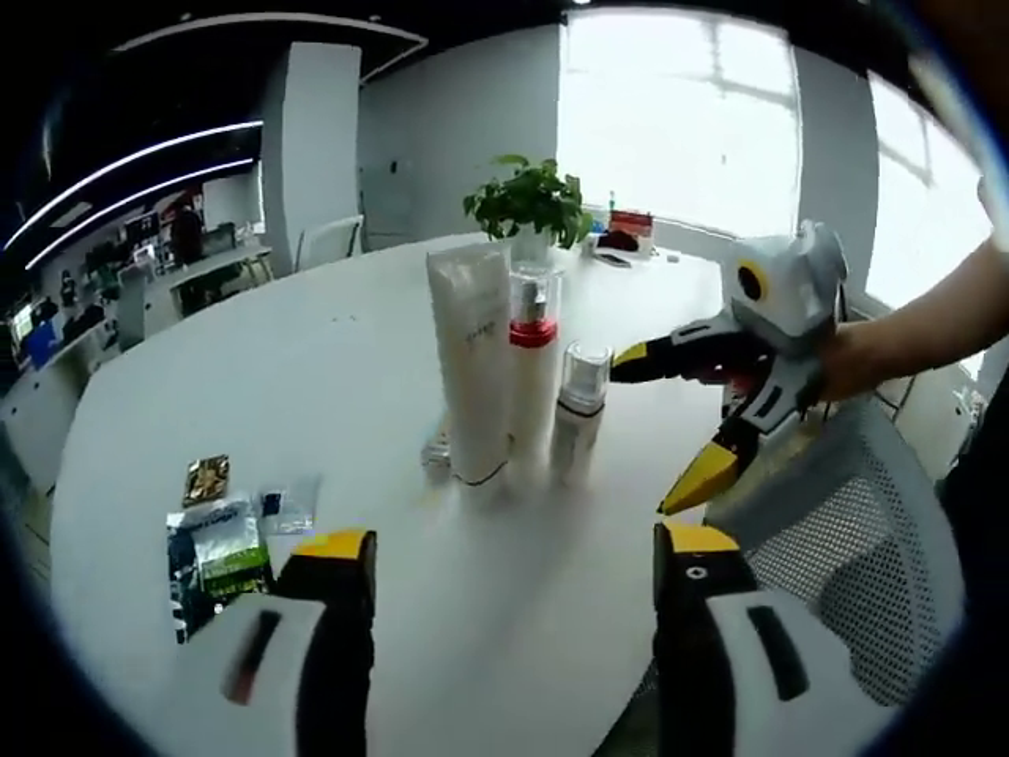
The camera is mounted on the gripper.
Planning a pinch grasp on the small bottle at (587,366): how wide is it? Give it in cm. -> 3.0 cm.
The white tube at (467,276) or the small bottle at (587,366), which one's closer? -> The white tube.
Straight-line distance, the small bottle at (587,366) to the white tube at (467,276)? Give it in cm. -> 9.4 cm.
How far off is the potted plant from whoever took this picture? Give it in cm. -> 84.2 cm.
